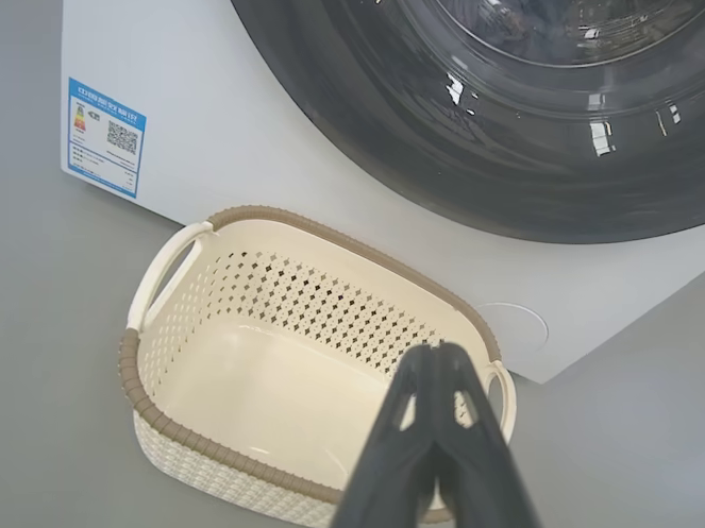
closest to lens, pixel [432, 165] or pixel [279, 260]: pixel [432, 165]
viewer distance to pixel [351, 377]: 571 mm
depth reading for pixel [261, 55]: 412 mm
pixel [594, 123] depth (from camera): 372 mm
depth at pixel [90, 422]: 455 mm
